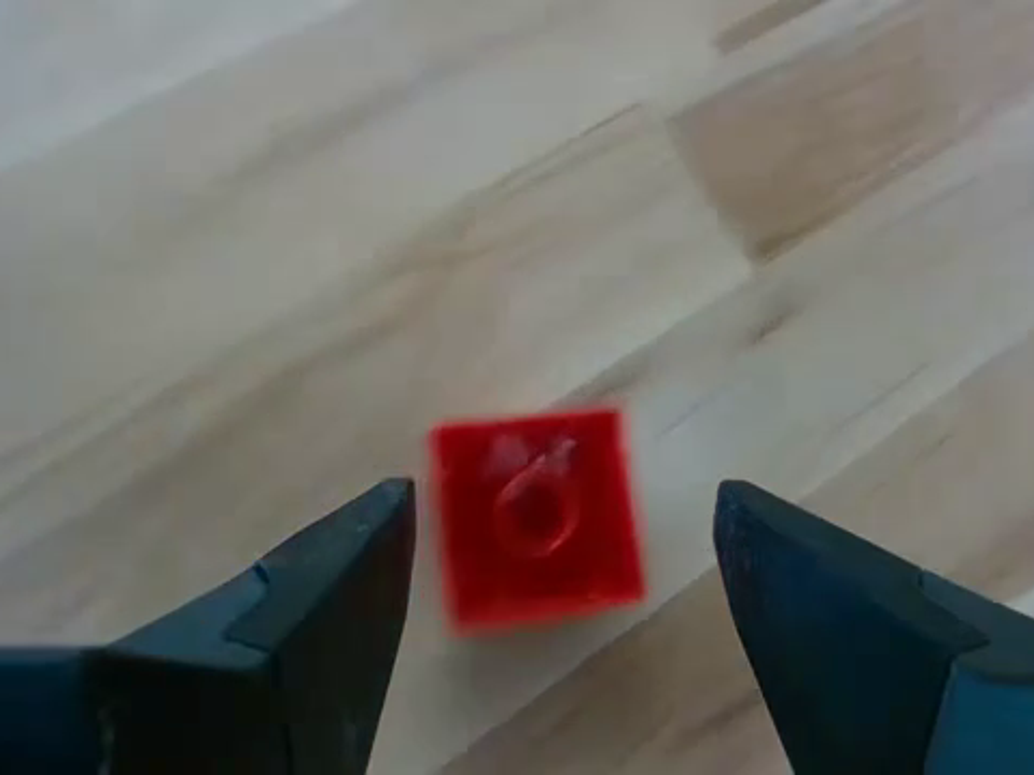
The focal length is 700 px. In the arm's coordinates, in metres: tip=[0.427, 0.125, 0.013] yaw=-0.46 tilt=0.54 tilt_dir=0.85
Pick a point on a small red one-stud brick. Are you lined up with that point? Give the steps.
Small red one-stud brick: at (537, 524)
Going straight down, the gripper lands at: (570, 516)
Offset right in the image ≈ -0.005 m
Offset up in the image ≈ -0.001 m
Image right, in the arm's axes = (cos(yaw), sin(yaw)) = (cos(-0.46), sin(-0.46)) = (0.896, -0.444)
Image up, in the arm's axes = (-sin(yaw), cos(yaw)) = (0.444, 0.896)
Move = offset right · image right + offset up · image up = -0.005 · (0.896, -0.444) + (-0.001) · (0.444, 0.896) = (-0.005, 0.001) m
Target = tip + move = (0.427, 0.125) + (-0.005, 0.001) = (0.422, 0.126) m
Length of the move = √((-0.005)² + 0.001²) = 0.005 m
Lined up (within 0.02 m)? 0.005 < 0.02, so yes
